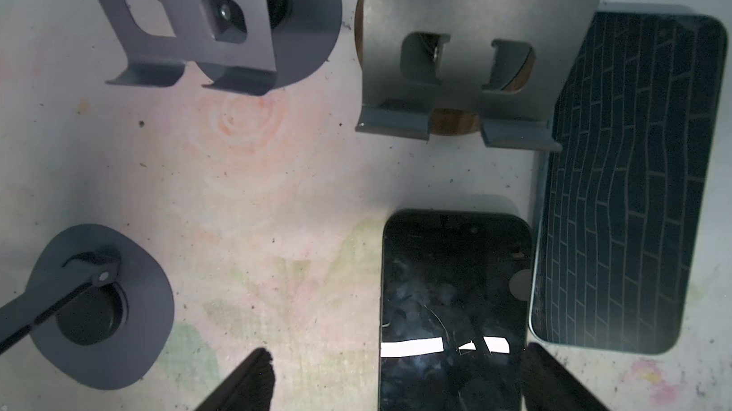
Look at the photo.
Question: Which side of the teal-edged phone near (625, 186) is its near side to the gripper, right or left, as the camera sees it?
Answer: Left.

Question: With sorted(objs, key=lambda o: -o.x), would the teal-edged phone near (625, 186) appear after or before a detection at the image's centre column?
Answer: Before.

